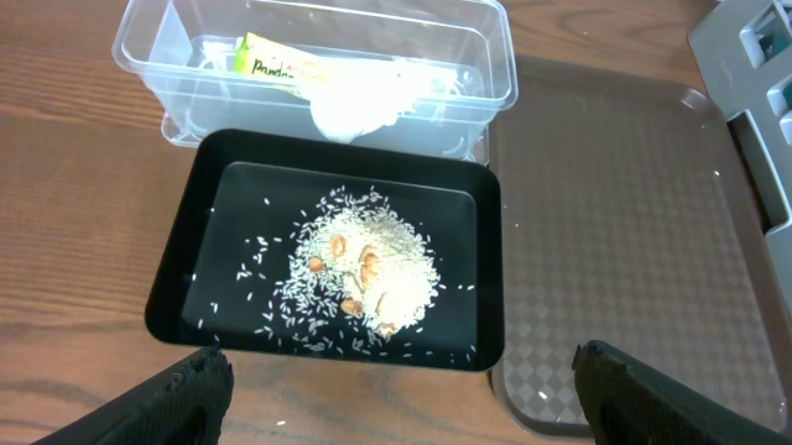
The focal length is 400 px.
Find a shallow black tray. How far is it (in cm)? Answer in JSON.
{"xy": [251, 167], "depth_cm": 38.4}
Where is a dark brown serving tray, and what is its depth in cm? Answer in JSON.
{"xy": [639, 272], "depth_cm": 39.7}
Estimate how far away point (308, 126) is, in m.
0.362
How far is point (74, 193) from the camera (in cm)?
35.5
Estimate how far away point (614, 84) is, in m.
0.494
